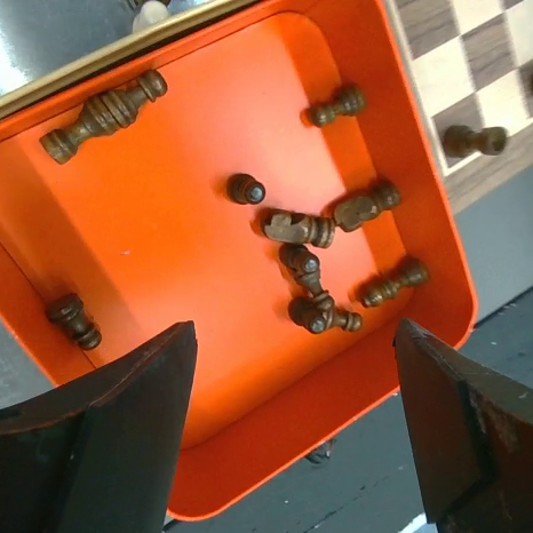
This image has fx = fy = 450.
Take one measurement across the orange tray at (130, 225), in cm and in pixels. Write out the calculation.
Actual size ≈ 18.4 cm
Opposite edges: (31, 355), (429, 156)
Size in pixels = sqrt((429 - 31)^2 + (355 - 156)^2) = 445 px
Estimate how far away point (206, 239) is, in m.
0.230
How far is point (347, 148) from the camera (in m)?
0.245
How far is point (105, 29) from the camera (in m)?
0.191
